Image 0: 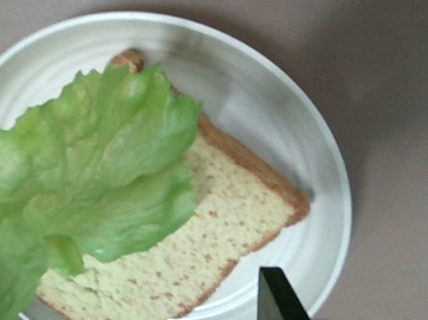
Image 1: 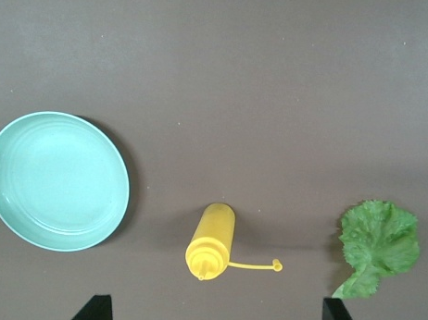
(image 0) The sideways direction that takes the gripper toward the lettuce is left.
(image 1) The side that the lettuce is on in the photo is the right.
